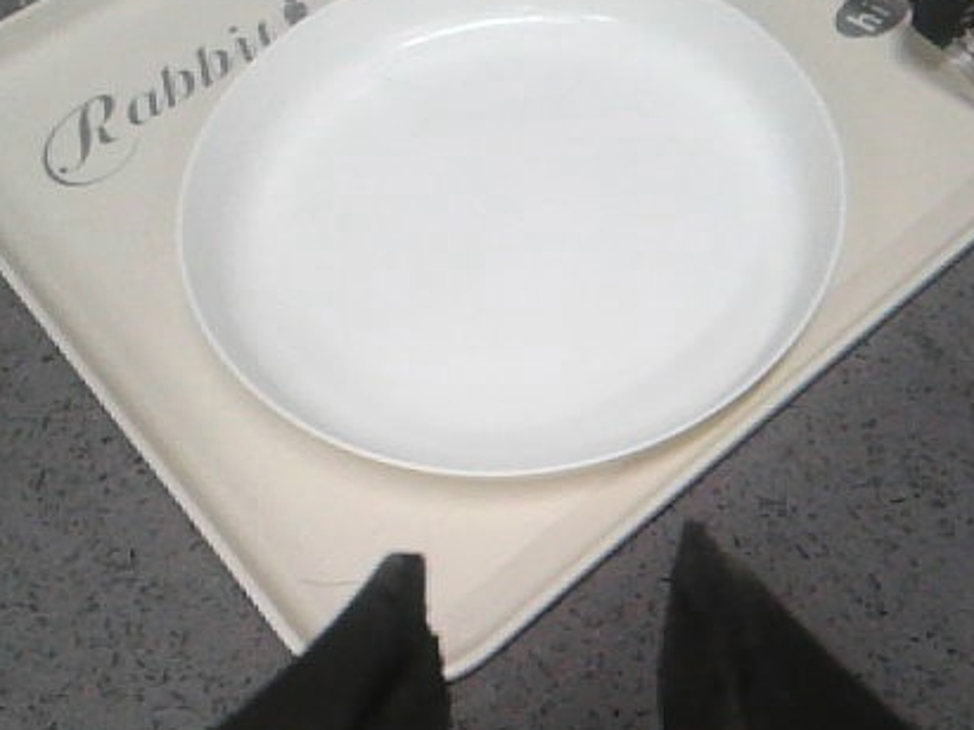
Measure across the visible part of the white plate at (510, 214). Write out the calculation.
Physical size ≈ 18.2 cm
Edges: (181, 215), (842, 215)
Apparent size = 842 - 181 = 661 px
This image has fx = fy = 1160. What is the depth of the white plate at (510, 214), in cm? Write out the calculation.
Depth = focal length · physical size / apparent size = 1160 · 18.2 / 661 = 31.9 cm
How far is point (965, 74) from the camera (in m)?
0.36
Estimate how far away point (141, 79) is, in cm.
37.8
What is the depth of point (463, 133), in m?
0.36
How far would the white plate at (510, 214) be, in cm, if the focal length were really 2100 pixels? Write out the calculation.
Depth = focal length · physical size / apparent size = 2100 · 18.2 / 661 = 57.8 cm
